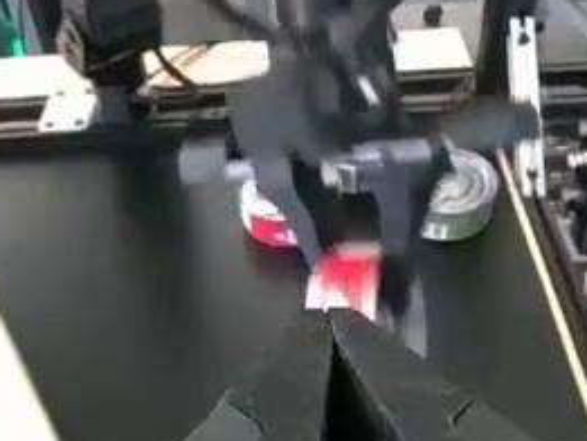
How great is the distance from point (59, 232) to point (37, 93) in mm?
221

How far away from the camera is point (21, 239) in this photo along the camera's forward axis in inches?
24.95

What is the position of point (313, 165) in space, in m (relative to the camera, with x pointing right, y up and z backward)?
(0.010, 0.030, -0.391)

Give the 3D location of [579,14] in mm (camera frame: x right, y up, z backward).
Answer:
(932, 674, -2409)

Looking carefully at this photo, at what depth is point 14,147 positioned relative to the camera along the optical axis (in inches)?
28.62

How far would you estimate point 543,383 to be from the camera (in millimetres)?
507

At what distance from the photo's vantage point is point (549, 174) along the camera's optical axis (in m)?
0.787

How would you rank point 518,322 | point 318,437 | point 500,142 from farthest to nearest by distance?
point 518,322 > point 500,142 > point 318,437

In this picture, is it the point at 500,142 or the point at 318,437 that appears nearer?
the point at 318,437

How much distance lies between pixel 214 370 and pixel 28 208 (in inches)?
10.30

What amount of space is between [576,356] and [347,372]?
0.482 meters

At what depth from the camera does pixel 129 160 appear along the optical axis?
2.314ft

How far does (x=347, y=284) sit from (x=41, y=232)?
364 mm

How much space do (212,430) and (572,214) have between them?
2.647ft

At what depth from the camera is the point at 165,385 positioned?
20.41 inches

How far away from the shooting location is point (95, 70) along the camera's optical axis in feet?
2.167

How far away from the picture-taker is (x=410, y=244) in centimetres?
37.1

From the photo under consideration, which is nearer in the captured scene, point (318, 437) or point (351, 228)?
point (318, 437)

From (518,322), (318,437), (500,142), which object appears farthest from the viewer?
(518,322)

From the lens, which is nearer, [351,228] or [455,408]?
[455,408]

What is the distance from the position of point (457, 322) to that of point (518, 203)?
0.144m

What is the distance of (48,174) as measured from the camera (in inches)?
27.46

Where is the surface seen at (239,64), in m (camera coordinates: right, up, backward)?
(-0.060, 0.171, -0.797)
